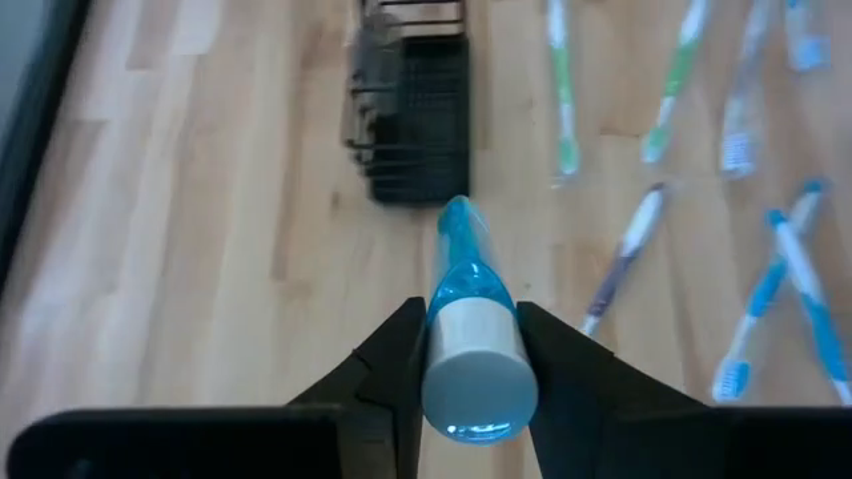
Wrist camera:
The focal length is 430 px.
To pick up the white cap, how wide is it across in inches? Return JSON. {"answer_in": 0.8}
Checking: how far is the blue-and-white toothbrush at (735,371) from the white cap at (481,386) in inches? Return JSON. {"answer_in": 12.4}
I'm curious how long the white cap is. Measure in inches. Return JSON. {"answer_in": 1.1}
